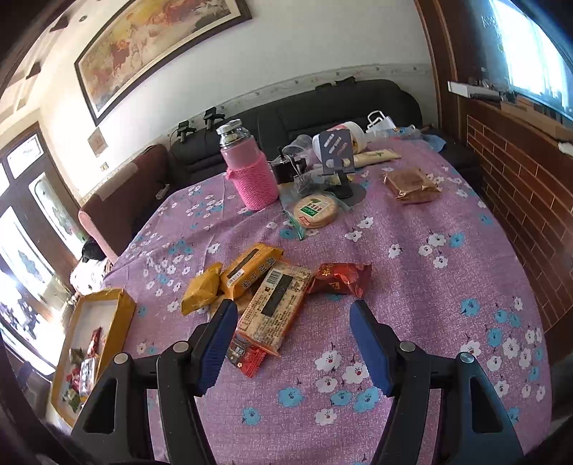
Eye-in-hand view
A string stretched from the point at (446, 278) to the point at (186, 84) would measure 78 inches.
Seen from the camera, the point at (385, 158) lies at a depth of 18 inches.
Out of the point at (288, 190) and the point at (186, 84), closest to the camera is the point at (288, 190).
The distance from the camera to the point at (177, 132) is 57 inches.
